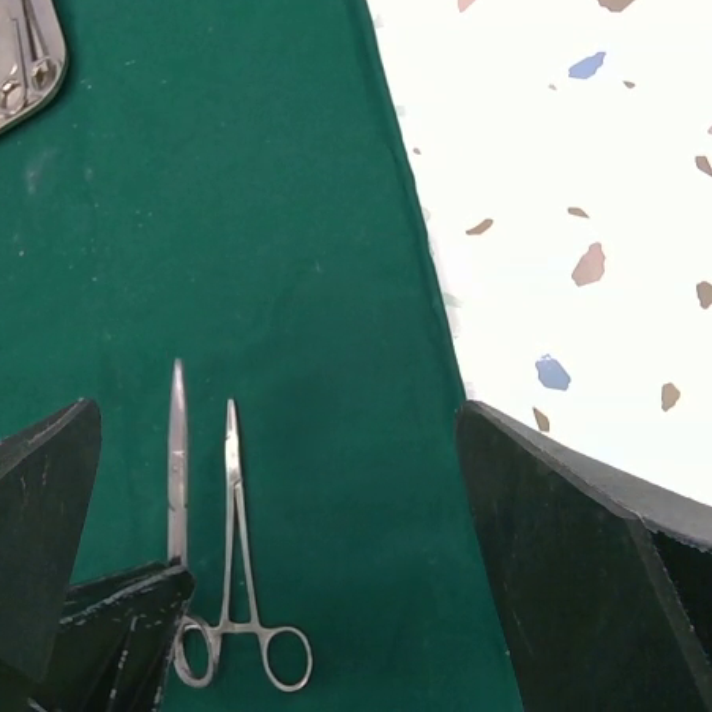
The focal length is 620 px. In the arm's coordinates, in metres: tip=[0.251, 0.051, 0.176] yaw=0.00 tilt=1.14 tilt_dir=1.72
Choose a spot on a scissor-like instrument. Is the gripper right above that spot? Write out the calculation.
Scissor-like instrument: pixel (212, 633)
Where the gripper would land: (386, 454)
Error right in the image ≈ -0.091 m
Error up in the image ≈ -0.086 m
Image right, in the arm's axes = (cos(yaw), sin(yaw)) = (cos(0.00), sin(0.00)) = (1.000, 0.000)
Image up, in the arm's axes = (-sin(yaw), cos(yaw)) = (0.000, 1.000)
Move = error right × image right + error up × image up = -0.091 × (1.000, 0.000) + (-0.086) × (0.000, 1.000) = (-0.091, -0.086) m
Goal = tip + move = (0.251, 0.051) + (-0.091, -0.086) = (0.160, -0.035) m
Distance to move = √((-0.091)² + (-0.086)²) = 0.125 m
Lined up (within 0.02 m)? 0.125 ≥ 0.02, so no
